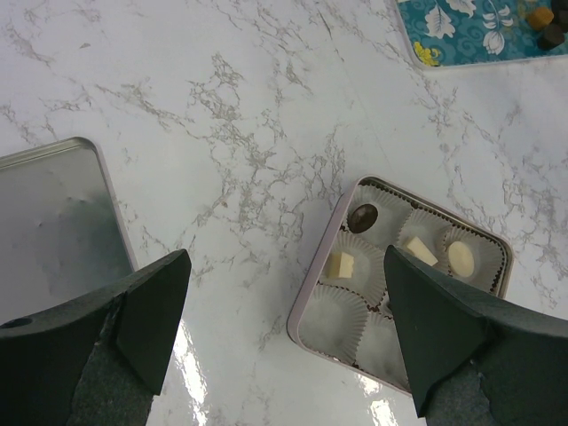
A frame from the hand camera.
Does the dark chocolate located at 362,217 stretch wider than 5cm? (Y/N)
N.
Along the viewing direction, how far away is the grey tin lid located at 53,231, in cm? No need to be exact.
35
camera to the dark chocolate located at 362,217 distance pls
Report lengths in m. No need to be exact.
0.37
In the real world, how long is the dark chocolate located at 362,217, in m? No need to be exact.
0.04
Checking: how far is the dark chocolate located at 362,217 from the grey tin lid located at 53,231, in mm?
317
